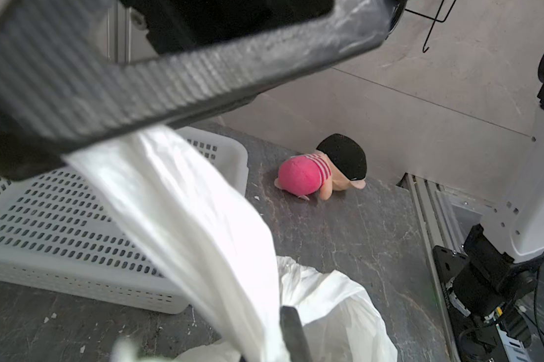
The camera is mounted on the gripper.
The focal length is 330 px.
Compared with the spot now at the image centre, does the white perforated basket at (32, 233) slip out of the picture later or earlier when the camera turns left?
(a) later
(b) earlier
a
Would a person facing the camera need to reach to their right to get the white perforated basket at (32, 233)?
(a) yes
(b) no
a
